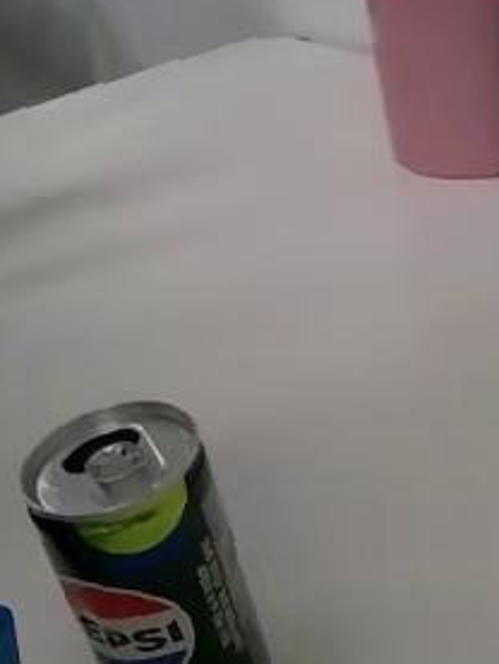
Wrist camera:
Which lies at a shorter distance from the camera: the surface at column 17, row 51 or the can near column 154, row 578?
The can near column 154, row 578.
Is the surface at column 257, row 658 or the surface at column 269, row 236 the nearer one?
The surface at column 257, row 658.
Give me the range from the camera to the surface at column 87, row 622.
28.2 cm.
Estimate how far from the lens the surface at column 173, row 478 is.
26.2 cm.
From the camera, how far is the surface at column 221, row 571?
28.3 cm.
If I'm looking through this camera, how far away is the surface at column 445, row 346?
47.4 cm.
